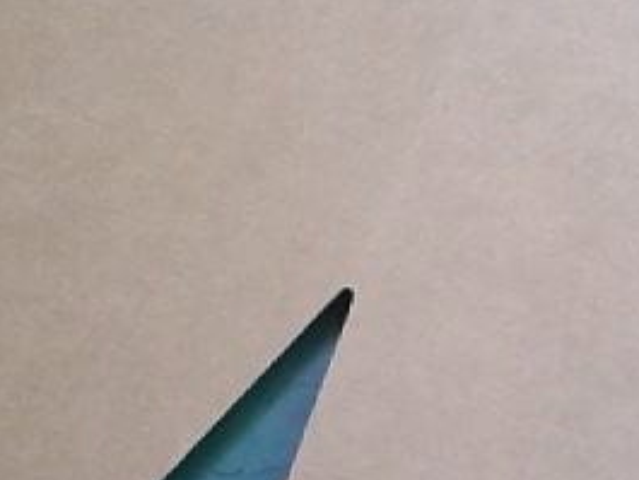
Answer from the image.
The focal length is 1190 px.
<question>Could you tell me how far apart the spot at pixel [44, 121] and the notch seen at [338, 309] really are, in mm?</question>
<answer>94</answer>
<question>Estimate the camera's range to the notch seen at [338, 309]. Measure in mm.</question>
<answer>284</answer>
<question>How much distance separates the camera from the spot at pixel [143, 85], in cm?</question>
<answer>31.8</answer>
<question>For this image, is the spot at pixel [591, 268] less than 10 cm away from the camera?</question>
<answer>nope</answer>
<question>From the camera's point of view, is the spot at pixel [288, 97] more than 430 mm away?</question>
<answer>nope</answer>
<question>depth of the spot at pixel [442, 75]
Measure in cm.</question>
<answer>33.0</answer>
